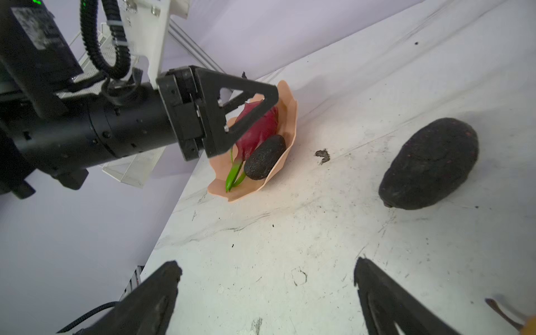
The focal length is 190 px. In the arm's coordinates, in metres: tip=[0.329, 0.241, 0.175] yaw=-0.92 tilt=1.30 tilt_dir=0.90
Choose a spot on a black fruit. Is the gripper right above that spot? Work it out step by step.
Black fruit: pixel (434, 162)
Going straight down, the gripper lands at: (374, 308)
Offset right in the picture ≈ 0.099 m
Offset up in the picture ≈ 0.083 m
Picture right, in the arm's axes = (cos(yaw), sin(yaw)) = (cos(-0.92), sin(-0.92)) = (0.606, -0.796)
Picture up, in the arm's axes = (-sin(yaw), cos(yaw)) = (0.796, 0.606)
Move = offset right · picture right + offset up · picture up = 0.099 · (0.606, -0.796) + 0.083 · (0.796, 0.606) = (0.126, -0.029) m
Target = tip + move = (0.329, 0.241) + (0.126, -0.029) = (0.455, 0.212) m
Distance to move = √(0.126² + (-0.029)²) = 0.129 m
Lined up (within 0.02 m)? 0.129 ≥ 0.02, so no
